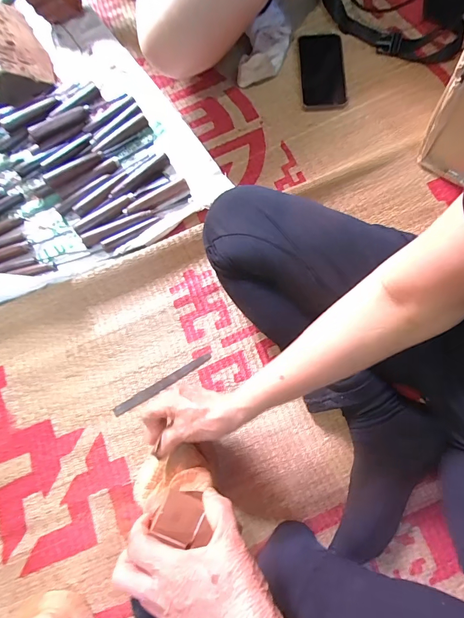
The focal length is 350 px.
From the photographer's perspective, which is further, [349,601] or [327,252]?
[327,252]

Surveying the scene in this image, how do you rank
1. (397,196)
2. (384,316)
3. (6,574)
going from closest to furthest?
(384,316)
(6,574)
(397,196)

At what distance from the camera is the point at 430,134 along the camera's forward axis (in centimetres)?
51.3

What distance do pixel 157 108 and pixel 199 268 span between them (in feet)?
0.982

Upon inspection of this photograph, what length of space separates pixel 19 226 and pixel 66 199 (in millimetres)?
90

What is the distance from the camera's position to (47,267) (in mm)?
544

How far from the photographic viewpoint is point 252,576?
267 millimetres

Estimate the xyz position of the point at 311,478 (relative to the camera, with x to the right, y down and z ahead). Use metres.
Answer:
(0.108, 0.232, 0.466)

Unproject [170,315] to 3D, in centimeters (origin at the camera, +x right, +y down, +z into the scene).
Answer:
(-9.4, 1.0, 53.5)

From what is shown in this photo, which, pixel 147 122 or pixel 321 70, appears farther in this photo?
pixel 321 70

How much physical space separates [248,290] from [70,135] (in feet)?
1.426

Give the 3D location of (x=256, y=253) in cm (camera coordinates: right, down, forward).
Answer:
(2.9, -6.6, 41.7)

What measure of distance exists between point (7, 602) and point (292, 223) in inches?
23.94

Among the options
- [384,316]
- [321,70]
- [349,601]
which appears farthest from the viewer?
[321,70]

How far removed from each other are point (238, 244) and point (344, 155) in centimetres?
30.3

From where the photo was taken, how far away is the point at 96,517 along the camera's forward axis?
0.466m

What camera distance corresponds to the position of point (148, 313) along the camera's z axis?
0.534 meters

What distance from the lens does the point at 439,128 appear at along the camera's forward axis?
1.607 ft

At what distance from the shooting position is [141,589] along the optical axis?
272mm

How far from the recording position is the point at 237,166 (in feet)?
1.927

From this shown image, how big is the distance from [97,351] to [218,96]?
0.484m

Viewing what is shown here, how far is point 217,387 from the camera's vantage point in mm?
504

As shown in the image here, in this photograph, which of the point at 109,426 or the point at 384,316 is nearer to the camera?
the point at 384,316
